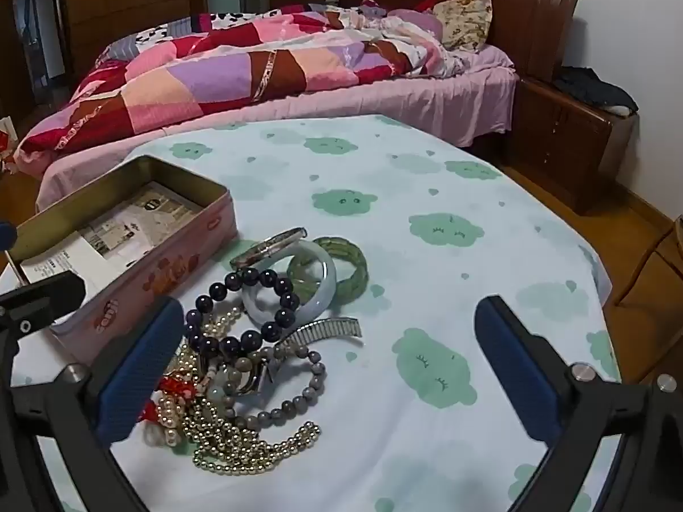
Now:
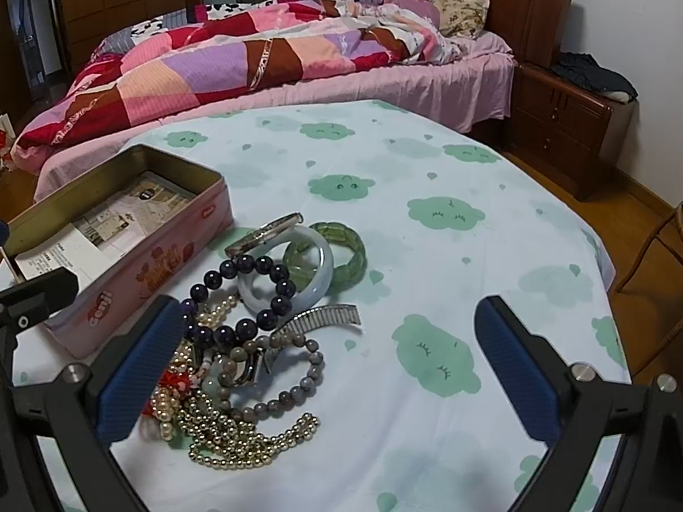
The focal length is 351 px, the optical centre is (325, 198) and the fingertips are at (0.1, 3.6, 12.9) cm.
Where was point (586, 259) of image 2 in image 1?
[583, 274]
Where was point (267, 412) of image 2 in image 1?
[270, 421]
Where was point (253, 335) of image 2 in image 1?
[257, 346]
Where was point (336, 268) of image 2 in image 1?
[338, 282]
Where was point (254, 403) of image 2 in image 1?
[258, 411]
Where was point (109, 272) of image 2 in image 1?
[116, 282]
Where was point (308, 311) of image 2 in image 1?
[311, 323]
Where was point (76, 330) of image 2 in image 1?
[82, 337]
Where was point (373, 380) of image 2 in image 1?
[372, 390]
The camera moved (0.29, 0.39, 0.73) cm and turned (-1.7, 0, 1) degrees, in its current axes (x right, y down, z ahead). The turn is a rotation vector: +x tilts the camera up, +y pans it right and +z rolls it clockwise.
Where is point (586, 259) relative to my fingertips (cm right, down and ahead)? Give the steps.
Same point in image 1: (583, 274)
Lens distortion: too large to triangulate
Depth ≈ 23.7 cm
Right of the camera ≈ 22.5 cm
Down from the camera ≈ 5.2 cm
Offset = (right, down, depth) − fingertips = (22.5, 5.2, 23.7) − (0.1, 3.6, 12.9) = (22.4, 1.6, 10.8) cm
Between the fingers? no
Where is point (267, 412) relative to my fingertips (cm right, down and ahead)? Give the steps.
Same point in image 1: (270, 421)
Lens distortion: too large to triangulate
Depth ≈ 17.2 cm
Right of the camera ≈ -3.4 cm
Down from the camera ≈ 12.3 cm
Offset = (right, down, depth) − fingertips = (-3.4, 12.3, 17.2) − (0.1, 3.6, 12.9) = (-3.5, 8.7, 4.3) cm
Between the fingers? no
